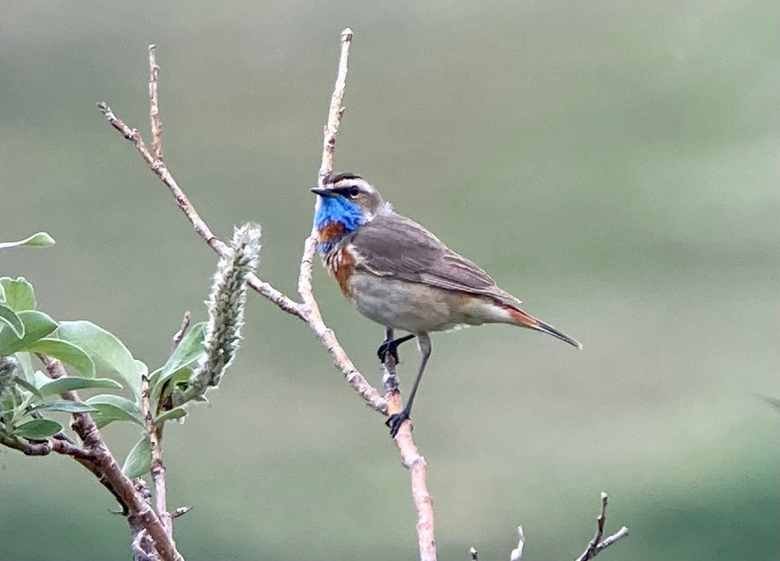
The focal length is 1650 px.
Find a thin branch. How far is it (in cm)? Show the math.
Pixel: (324, 169)
Edge pixels: (305, 310), (347, 27)
Apparent size = √((347 - 305)² + (310 - 27)²) = 286 px
True size ≈ 11.7 cm
Distance = focal length × true size / apparent size = 1650 × 11.7 / 286 = 67.5 cm
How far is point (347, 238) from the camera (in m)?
0.909
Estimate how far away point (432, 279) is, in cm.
88.5
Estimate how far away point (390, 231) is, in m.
0.911
